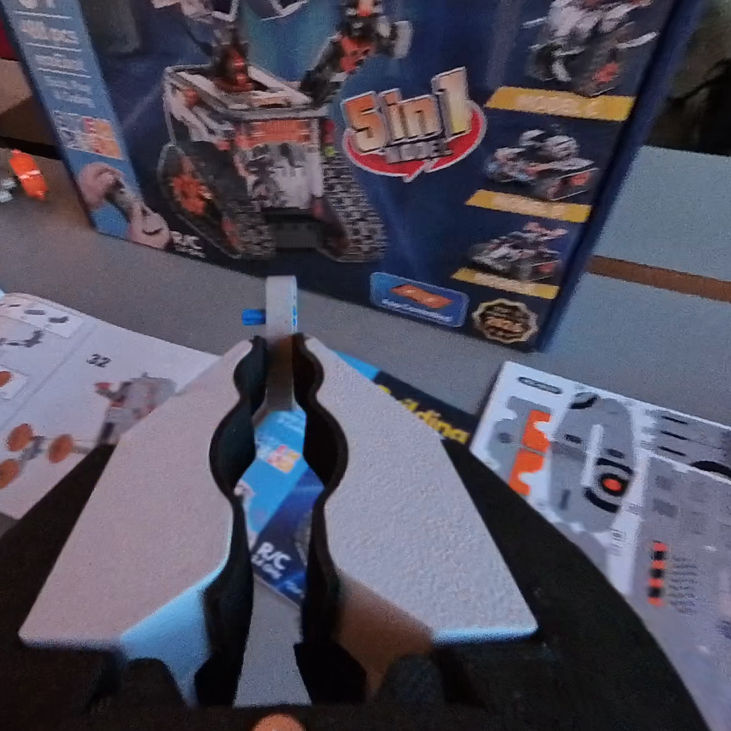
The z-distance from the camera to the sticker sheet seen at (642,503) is 24.3 centimetres.
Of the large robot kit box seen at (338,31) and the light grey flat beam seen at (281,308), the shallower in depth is the light grey flat beam.
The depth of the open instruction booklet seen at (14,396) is 26.1 centimetres.
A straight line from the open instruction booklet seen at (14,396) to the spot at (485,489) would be 27.4 centimetres long.
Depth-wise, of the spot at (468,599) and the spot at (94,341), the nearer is the spot at (468,599).
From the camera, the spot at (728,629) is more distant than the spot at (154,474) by 12.8 centimetres.
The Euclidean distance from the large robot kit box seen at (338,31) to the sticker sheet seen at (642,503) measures 23.3 centimetres.
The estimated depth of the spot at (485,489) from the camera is 8.8 centimetres.
